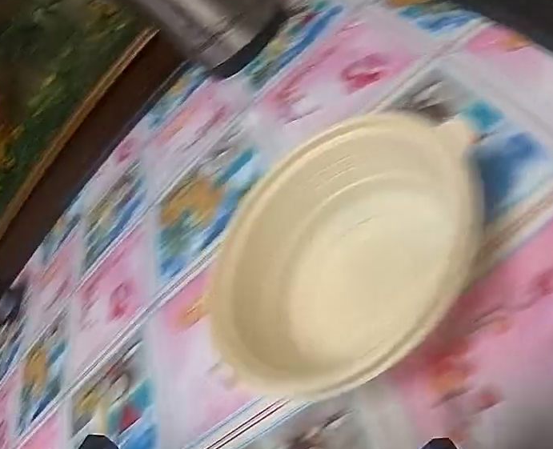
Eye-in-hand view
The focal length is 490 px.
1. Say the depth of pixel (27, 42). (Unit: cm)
Looks like 122.6cm.
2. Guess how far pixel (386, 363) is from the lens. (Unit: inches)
Roughly 6.6in from the viewpoint.
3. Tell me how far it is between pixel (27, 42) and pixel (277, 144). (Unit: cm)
roughly 119.4cm
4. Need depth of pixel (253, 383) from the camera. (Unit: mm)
I'd say 203mm.
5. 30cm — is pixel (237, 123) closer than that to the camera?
no
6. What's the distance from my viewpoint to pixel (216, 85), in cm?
I'd say 56.8cm.
